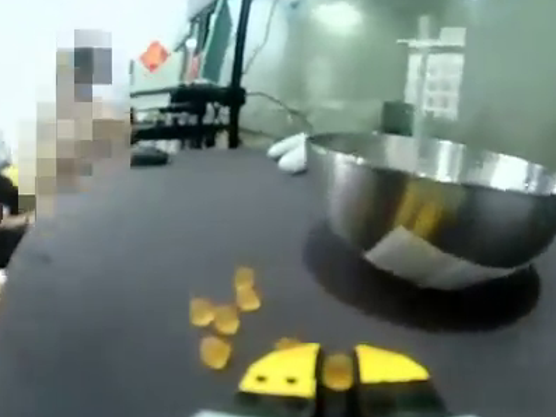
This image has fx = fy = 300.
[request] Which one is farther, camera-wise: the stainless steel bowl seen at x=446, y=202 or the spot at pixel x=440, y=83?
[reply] the spot at pixel x=440, y=83
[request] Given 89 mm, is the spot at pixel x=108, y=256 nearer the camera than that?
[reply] no
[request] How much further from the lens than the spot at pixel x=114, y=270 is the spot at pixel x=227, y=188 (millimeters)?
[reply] 208 mm
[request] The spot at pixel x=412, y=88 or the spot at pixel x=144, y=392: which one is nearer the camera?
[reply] the spot at pixel x=144, y=392
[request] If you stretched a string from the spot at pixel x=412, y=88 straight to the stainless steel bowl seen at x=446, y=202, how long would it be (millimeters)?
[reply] 615 mm
